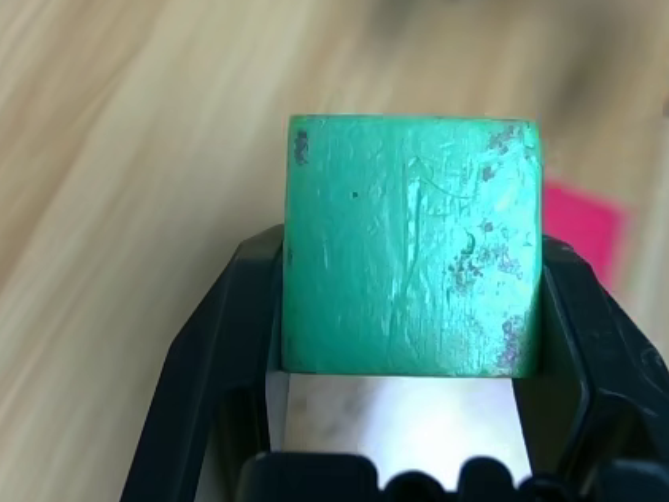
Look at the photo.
1. Please tell me the depth of the green block at (412, 247) as seen from the camera.
Around 9.1 cm.
2. Please tell me the depth of pixel (537, 283) as seen from the camera.
Around 9.2 cm.
3. Please tell me the depth of pixel (517, 220) as seen from the camera.
Around 9.1 cm.
4. Please tell me the depth of pixel (340, 383) as seen from the camera.
Around 22.0 cm.
5. Please tell me the depth of pixel (197, 140) as seen from the camera.
Around 23.9 cm.
6. Please tell me the depth of pixel (21, 312) as seen from the camera.
Around 22.0 cm.
7. Could you estimate how far pixel (537, 204) is from the camera?
Around 9.2 cm.
8. Is the gap between the camera and pixel (494, 240) smaller than 20 cm?
Yes.
